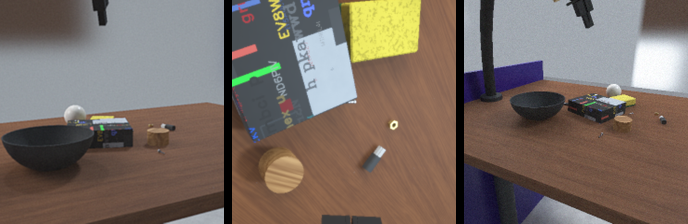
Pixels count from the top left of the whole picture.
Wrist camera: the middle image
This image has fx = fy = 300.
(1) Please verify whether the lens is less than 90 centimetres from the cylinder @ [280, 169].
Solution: yep
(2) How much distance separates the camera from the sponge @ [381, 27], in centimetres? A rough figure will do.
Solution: The sponge @ [381, 27] sits about 40 centimetres away.
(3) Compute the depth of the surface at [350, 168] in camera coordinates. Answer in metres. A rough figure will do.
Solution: Somewhere near 0.48 metres.
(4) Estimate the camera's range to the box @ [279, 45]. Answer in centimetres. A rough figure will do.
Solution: The depth is 33 centimetres.
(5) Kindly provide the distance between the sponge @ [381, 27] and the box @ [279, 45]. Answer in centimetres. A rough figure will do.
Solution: They're about 14 centimetres apart.
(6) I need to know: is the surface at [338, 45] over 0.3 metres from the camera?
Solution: yep
